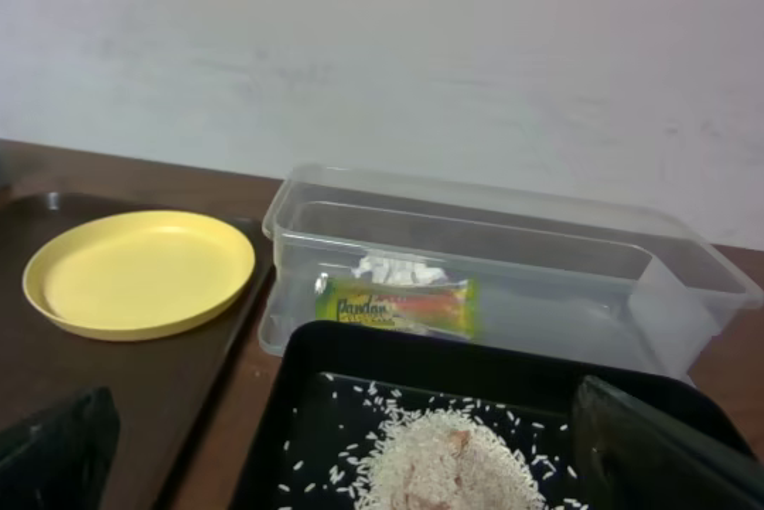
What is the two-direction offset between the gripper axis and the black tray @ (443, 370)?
2.8 in to the right, 5.0 in down.

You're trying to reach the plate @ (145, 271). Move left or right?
Left.

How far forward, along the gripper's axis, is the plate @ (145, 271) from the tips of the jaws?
11.4 in.

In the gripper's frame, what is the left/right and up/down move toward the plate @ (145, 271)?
6.7 in to the left, 4.4 in down.

